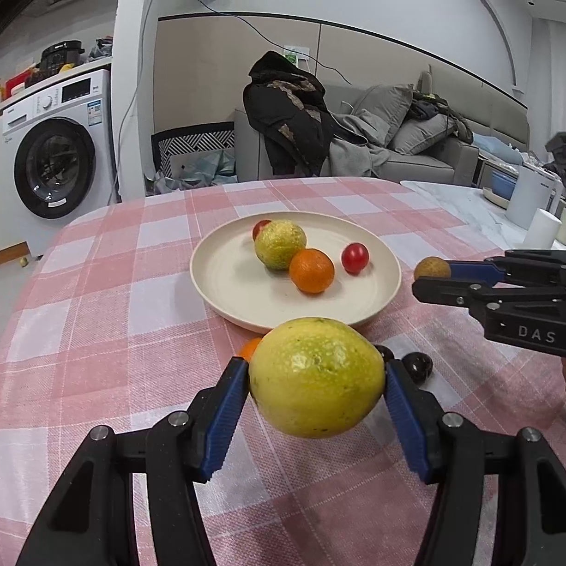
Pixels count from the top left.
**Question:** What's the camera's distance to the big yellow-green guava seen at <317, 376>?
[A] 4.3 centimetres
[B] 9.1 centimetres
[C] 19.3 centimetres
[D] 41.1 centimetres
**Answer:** [B]

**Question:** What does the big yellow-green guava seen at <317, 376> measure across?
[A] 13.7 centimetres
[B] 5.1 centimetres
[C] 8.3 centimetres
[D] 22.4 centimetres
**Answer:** [B]

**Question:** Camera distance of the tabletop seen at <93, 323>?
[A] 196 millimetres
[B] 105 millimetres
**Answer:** [A]

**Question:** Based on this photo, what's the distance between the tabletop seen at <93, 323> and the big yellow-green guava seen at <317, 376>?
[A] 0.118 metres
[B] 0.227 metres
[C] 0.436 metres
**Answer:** [B]

